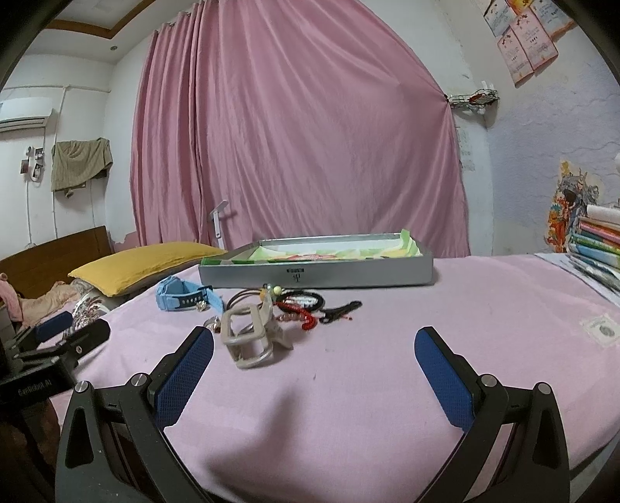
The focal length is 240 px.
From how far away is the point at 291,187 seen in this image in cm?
134.7

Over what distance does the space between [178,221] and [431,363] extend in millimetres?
1870

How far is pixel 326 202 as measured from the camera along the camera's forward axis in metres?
1.320

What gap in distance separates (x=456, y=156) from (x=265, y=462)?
142.4 cm

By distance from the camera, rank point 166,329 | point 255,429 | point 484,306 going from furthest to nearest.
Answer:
point 166,329 > point 484,306 > point 255,429

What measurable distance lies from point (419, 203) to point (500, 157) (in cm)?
57.4

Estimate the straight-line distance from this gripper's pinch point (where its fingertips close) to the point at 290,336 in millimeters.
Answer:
90

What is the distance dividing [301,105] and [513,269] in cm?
133.7

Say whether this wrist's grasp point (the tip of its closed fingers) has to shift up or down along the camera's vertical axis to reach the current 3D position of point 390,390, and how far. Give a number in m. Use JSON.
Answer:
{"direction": "down", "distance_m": 0.048}

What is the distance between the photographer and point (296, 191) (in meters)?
1.350

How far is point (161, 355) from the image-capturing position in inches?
7.19

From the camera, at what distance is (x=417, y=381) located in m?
0.136

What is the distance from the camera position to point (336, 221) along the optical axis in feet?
4.385

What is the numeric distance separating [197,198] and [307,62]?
1142 mm

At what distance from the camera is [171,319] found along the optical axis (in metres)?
0.253

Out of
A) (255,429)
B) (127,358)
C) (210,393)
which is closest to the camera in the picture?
(255,429)

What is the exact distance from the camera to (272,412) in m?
0.127

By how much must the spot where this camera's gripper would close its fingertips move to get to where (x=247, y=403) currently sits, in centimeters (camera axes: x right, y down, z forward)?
(-4.4, 5.8, 0.4)

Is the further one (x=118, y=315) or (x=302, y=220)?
(x=302, y=220)

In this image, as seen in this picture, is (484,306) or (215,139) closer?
(484,306)

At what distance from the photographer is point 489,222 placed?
43.33 inches

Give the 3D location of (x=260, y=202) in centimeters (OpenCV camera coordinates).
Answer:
(-31.4, -35.8, 140.4)

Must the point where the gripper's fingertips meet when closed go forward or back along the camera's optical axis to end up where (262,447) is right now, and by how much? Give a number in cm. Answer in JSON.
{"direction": "back", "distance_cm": 3.0}

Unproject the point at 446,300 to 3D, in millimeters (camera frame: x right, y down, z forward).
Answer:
(151, 45, 237)

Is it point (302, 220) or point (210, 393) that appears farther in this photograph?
point (302, 220)

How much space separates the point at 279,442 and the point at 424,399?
0.091 m

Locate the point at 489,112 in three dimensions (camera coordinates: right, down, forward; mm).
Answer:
(992, -829, 849)
